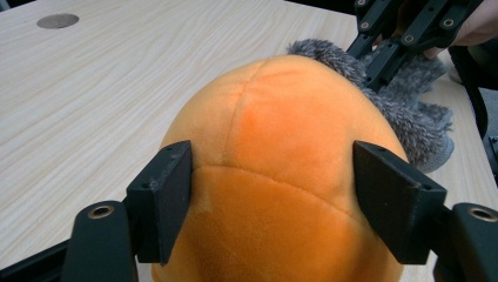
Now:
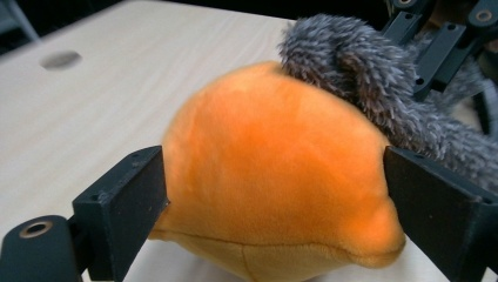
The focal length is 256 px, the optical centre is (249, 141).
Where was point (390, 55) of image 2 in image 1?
moved
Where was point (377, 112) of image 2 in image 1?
moved
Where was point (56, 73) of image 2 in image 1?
[52, 32]
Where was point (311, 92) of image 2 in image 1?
moved
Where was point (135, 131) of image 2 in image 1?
[143, 91]
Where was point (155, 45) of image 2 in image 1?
[158, 14]
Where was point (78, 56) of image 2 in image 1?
[76, 18]
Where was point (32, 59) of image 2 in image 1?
[22, 16]
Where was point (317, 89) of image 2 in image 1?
moved
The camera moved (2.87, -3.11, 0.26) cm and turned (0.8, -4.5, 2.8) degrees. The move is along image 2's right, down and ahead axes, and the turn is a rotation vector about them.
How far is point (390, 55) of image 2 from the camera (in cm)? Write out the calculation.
Same point in image 1: it moved, so can't triangulate
Estimated depth ≈ 9.3 cm
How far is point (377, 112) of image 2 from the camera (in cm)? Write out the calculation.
Same point in image 1: it moved, so can't triangulate
Estimated depth ≈ 9.5 cm
